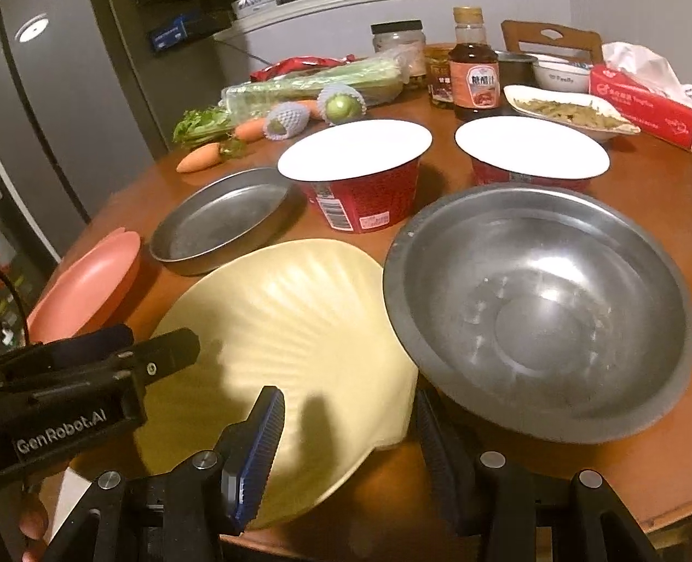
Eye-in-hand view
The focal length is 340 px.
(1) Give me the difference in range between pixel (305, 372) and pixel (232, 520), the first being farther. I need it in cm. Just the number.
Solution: 10.2
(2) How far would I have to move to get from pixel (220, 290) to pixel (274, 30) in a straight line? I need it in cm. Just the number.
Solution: 143.0
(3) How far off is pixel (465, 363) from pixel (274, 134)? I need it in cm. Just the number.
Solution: 41.0
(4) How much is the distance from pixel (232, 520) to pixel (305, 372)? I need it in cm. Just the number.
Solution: 10.3
